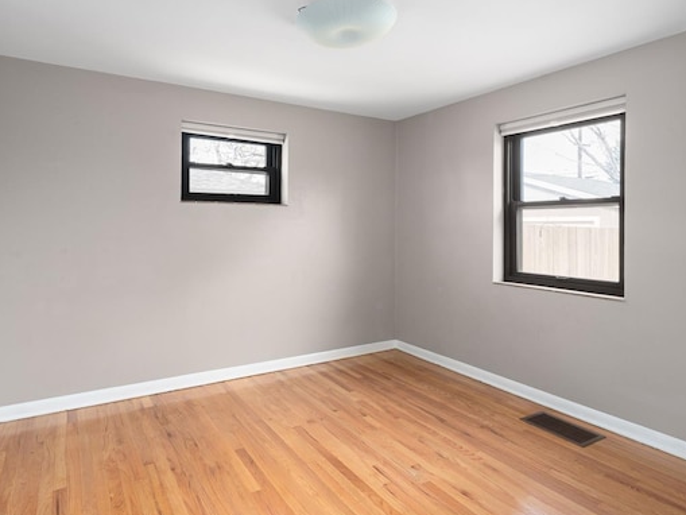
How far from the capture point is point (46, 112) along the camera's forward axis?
9.94 ft

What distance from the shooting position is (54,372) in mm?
3102

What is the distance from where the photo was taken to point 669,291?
2.79m

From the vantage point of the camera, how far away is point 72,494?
215cm

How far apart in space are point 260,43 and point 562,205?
2.47 meters

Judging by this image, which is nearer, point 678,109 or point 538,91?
point 678,109

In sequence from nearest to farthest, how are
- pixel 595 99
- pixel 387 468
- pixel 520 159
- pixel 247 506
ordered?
pixel 247 506
pixel 387 468
pixel 595 99
pixel 520 159

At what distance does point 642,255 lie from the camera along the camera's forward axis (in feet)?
9.54

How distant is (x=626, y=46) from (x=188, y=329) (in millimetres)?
3694

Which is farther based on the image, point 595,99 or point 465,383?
point 465,383

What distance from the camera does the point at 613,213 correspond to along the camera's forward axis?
3157 millimetres

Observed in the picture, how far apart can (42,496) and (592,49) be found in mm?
4066

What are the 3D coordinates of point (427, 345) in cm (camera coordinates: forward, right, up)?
(453, 85, -89)

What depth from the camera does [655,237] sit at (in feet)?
9.34

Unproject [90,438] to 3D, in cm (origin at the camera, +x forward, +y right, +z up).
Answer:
(272, -160, -115)

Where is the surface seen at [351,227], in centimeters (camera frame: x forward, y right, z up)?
(459, 8, 31)

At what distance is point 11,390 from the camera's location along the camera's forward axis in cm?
296

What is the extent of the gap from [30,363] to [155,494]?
159 cm

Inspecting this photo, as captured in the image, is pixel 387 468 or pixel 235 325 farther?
pixel 235 325

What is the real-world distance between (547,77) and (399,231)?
2006 mm

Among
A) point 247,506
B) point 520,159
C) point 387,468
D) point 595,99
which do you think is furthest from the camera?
point 520,159

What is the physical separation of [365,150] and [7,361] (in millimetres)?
3579

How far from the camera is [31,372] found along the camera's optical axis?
3023 mm
